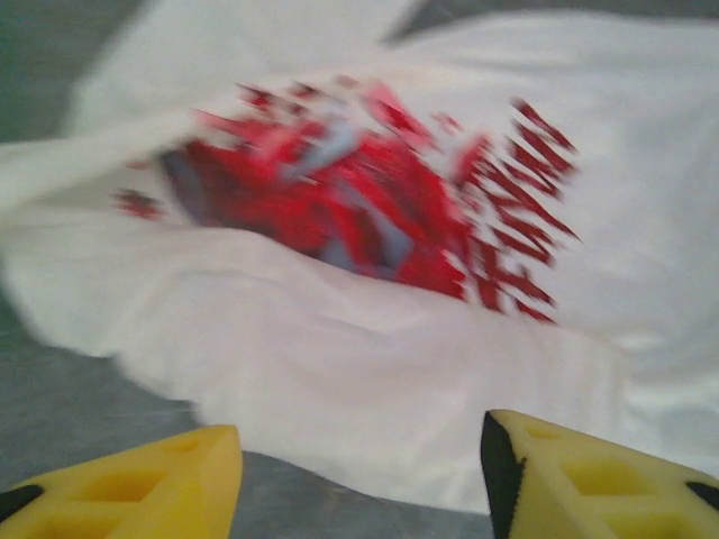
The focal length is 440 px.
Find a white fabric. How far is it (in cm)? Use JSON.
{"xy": [363, 381], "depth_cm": 27.5}
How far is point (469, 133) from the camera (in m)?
0.316
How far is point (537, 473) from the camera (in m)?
0.066
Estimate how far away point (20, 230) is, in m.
0.270
